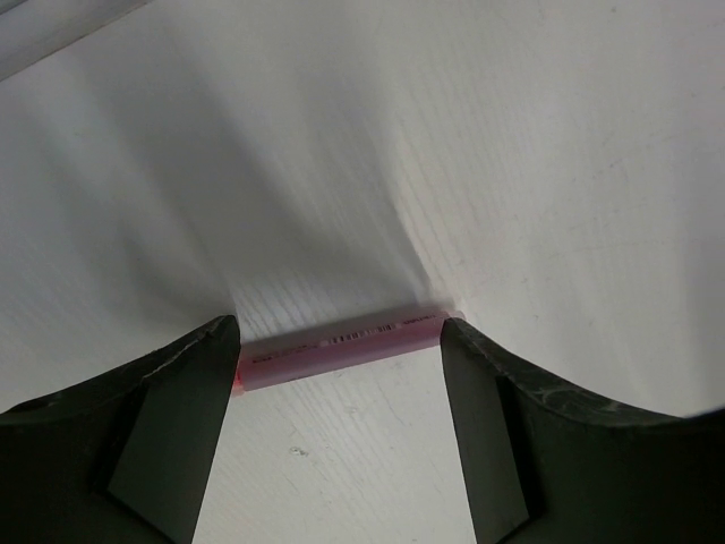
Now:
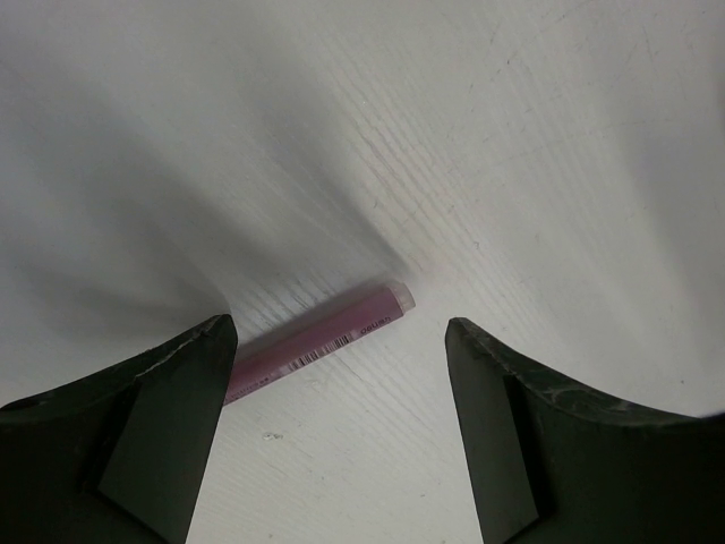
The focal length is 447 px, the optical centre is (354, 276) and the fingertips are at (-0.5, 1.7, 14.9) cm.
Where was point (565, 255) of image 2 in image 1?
[610, 345]
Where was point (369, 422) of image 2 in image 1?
[389, 457]
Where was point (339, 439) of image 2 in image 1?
[357, 467]
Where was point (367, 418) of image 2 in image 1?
[388, 453]
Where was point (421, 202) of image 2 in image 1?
[499, 271]
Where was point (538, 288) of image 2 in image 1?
[577, 369]
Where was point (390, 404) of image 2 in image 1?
[411, 443]
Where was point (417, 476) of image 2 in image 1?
[415, 520]
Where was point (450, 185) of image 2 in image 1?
[529, 260]
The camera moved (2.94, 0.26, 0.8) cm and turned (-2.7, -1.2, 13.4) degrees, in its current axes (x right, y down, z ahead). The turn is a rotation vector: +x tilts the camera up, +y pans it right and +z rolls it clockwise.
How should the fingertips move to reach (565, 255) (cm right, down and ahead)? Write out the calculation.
Same point in image 1: (610, 345)
Lens distortion: small
Corrected for the turn = (610, 345) rotated by (2.7, 1.2, -13.4) degrees = (628, 262)
Disparity in x = 628 - 565 = 63 px
Pixels from centre = 628 - 354 = 274 px
Depth = (focal length * move right - pixels from centre * move ahead) / disparity = (447 * 2.94 - 274 * 0.8) / 63 = (1314.18 - 219.2) / 63 = 1094.98 / 63 = 17.4 cm
Right of the camera = (x - centre x) * depth / focal length = (565 - 354) * 17.4 / 447 = 8.2 cm
Down from the camera = (y - centre y) * depth / focal length = (255 - 276) * 17.4 / 447 = -0.8 cm
From the fingertips = (right, down, depth) - fingertips = (8.2, -0.8, 17.4) - (-0.5, 1.7, 14.9) = (8.7, -2.5, 2.5) cm
Would closing now pinch that exact spot? no
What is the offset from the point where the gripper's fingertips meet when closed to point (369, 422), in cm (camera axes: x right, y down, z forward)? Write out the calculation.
Same point in image 1: (389, 457)
Lens distortion: small
Corrected for the turn = (389, 457) rotated by (2.7, 1.2, -13.4) degrees = (436, 420)
Disparity in x = 436 - 369 = 67 px
Pixels from centre = 436 - 354 = 82 px
Depth = (focal length * move right - pixels from centre * move ahead) / disparity = (447 * 2.94 - 82 * 0.8) / 67 = (1314.18 - 65.6) / 67 = 1248.58 / 67 = 18.6 cm
Right of the camera = (x - centre x) * depth / focal length = (369 - 354) * 18.6 / 447 = 0.6 cm
Down from the camera = (y - centre y) * depth / focal length = (422 - 276) * 18.6 / 447 = 6.1 cm
From the fingertips = (right, down, depth) - fingertips = (0.6, 6.1, 18.6) - (-0.5, 1.7, 14.9) = (1.1, 4.4, 3.7) cm
Would closing now pinch that exact spot? no
